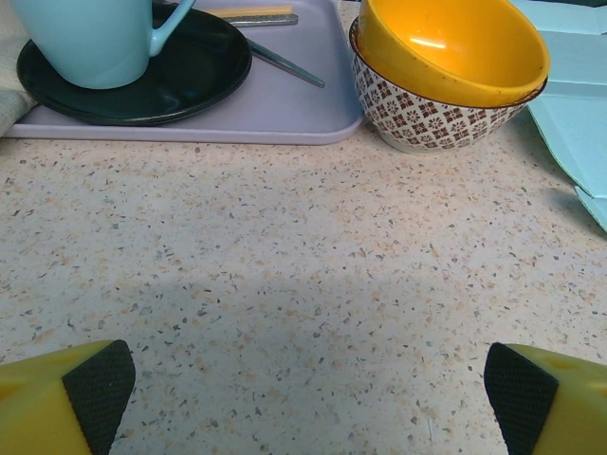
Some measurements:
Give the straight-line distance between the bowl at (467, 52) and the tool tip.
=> 23.5 cm
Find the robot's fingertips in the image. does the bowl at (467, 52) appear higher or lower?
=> higher
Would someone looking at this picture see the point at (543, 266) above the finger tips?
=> yes
